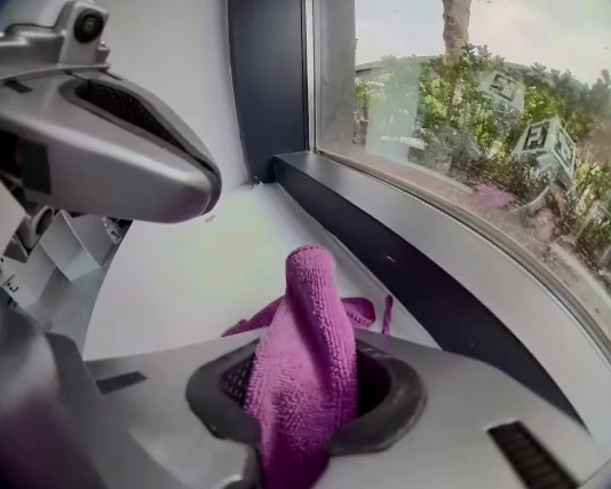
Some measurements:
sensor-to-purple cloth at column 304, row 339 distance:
74 mm
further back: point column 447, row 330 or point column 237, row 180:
Point column 237, row 180
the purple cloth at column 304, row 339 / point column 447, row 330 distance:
89 mm
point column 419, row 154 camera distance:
152 mm
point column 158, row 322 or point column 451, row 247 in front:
Point column 451, row 247
